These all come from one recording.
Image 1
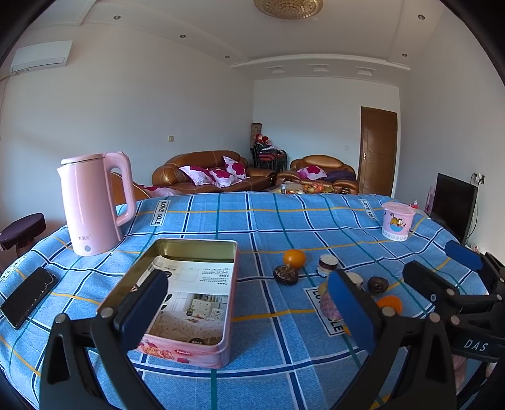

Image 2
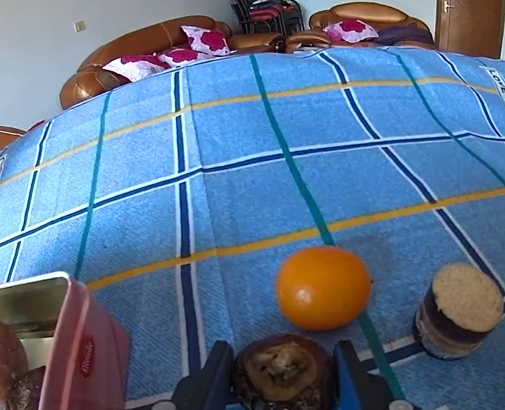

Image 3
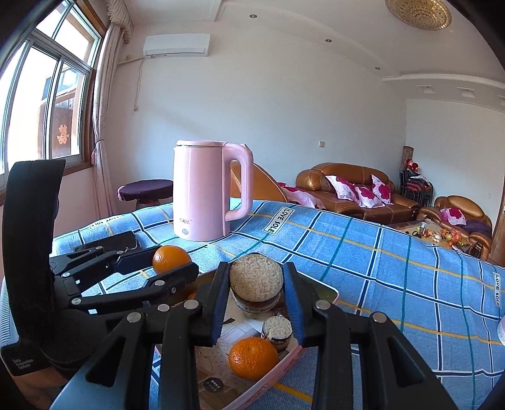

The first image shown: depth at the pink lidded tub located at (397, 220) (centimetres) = 38.2
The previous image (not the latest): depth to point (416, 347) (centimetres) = 10.9
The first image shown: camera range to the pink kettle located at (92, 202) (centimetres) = 30.5
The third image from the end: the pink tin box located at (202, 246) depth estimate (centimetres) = 32.4
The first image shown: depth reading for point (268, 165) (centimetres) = 394.8
